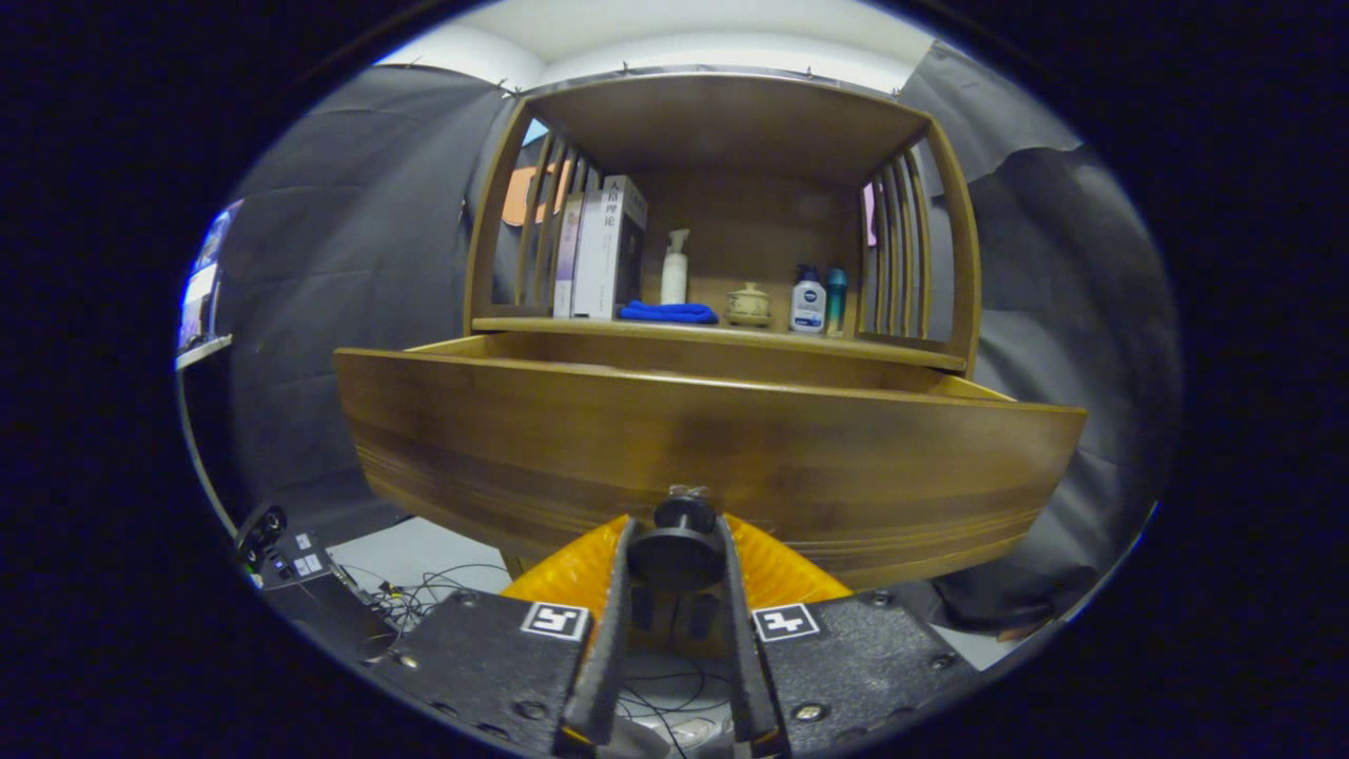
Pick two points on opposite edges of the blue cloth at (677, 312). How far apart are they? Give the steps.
Actual size ≈ 14.2 cm
Edges: (621, 309), (715, 314)
Size in pixels = √((715 - 621)² + (314 - 309)²) = 94 px
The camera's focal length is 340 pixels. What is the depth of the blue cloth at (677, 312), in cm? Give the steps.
Depth = focal length × actual size / size in pixels = 340 × 14.2 / 94 = 51.4 cm
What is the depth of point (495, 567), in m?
0.87
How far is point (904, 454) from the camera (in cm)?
13.1
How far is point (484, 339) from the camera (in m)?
0.31
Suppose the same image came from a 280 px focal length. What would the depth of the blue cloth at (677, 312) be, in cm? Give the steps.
Depth = focal length × actual size / size in pixels = 280 × 14.2 / 94 = 42.3 cm
